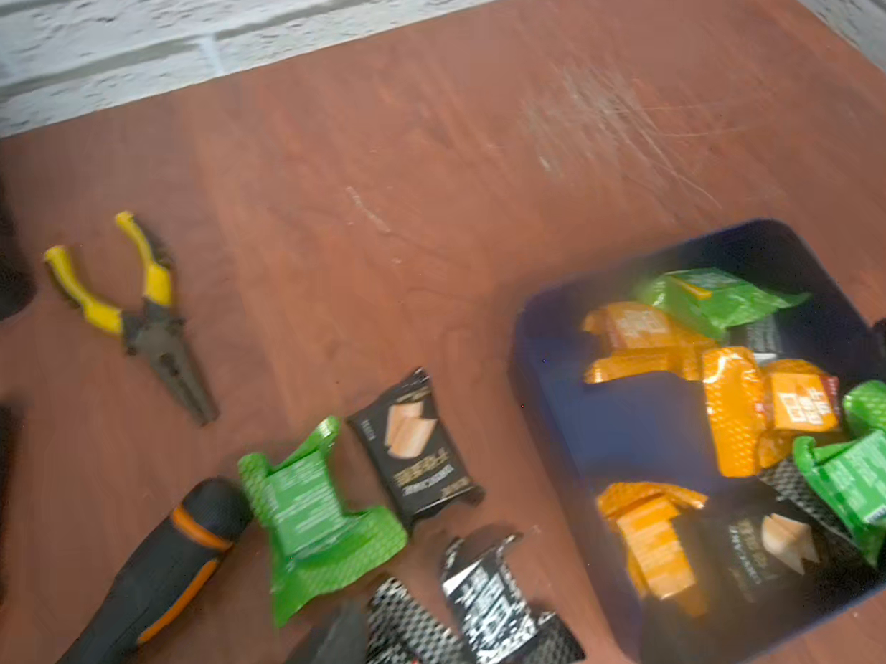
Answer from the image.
**After mirroring the image left-to-right, on which side of the gripper, left or right, would the black packet located at column 398, row 427 sit?**
right

**Suppose a hand presses on the camera-view right side of the black packet located at column 398, row 427 and shoves it sideways; will the black packet located at column 398, row 427 go away from the gripper or toward the gripper?**
away from the gripper

